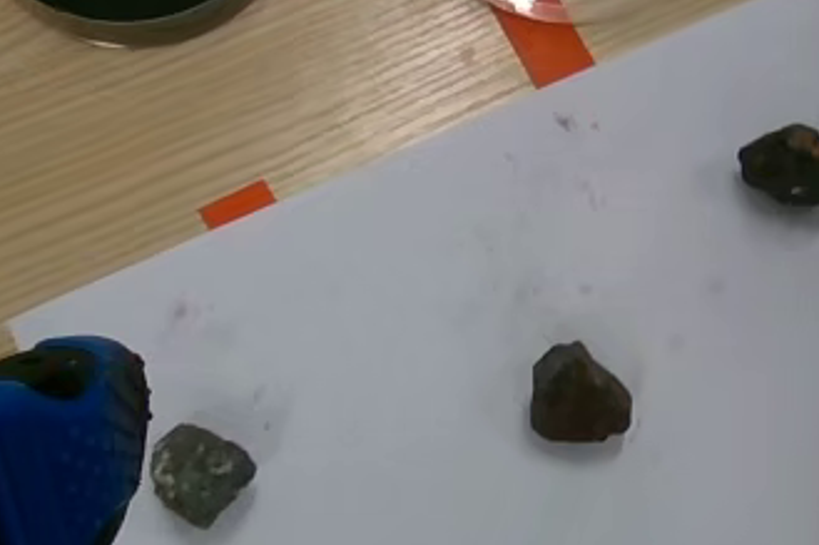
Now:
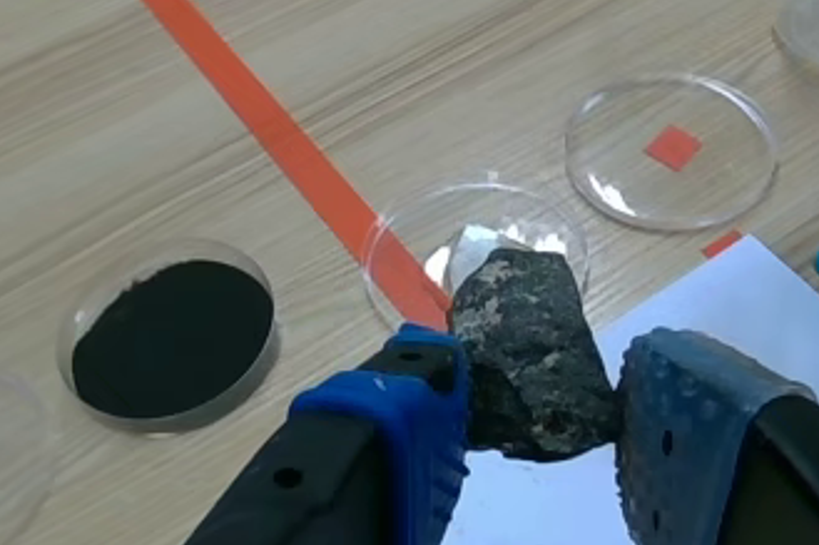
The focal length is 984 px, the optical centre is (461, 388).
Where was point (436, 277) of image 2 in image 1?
out of view
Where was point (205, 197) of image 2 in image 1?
out of view
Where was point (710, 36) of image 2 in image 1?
out of view
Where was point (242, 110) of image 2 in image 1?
out of view
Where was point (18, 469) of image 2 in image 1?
out of view
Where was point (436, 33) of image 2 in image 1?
out of view
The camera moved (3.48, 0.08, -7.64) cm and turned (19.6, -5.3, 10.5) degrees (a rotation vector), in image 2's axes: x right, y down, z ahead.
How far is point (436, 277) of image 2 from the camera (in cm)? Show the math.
In image 1: out of view, so can't triangulate
Depth: about 40.1 cm
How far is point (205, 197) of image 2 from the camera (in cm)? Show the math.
In image 1: out of view, so can't triangulate
Depth: about 43.5 cm
